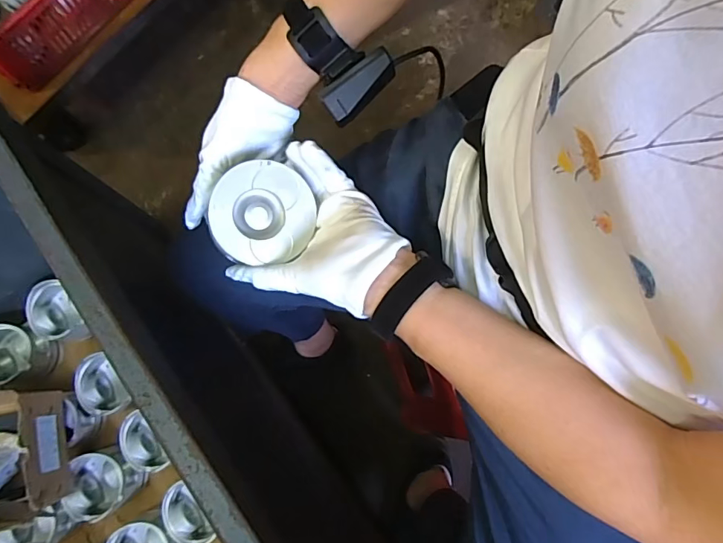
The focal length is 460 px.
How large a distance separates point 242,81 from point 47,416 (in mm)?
555

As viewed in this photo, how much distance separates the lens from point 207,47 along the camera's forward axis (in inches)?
44.06

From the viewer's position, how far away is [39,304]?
0.73 metres

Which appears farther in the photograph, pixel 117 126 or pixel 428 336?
pixel 117 126

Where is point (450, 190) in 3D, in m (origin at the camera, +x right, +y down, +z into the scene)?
(0.073, -0.067, 0.382)

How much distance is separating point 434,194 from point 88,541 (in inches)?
30.29

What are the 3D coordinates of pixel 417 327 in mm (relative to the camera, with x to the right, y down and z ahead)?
(40, 40, 329)

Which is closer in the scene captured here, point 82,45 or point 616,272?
point 616,272

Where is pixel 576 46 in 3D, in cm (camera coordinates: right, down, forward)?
(8.8, -9.2, 19.0)

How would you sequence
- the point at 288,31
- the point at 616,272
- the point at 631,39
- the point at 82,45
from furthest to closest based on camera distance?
the point at 82,45 > the point at 288,31 > the point at 616,272 > the point at 631,39

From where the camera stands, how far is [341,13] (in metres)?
0.37

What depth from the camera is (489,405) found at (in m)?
0.30

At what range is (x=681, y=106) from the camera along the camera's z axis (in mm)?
161

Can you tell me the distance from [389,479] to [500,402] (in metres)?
0.64

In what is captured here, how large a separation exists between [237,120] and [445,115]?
18.8 cm

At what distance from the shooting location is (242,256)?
1.300 feet

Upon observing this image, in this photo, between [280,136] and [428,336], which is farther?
[280,136]

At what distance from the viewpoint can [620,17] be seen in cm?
16.9

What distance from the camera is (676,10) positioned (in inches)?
6.10

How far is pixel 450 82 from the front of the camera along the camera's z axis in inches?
43.81

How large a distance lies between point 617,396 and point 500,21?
1081 millimetres

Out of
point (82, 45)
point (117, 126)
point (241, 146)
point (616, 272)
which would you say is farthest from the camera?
point (117, 126)

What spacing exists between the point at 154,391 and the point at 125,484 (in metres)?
0.48
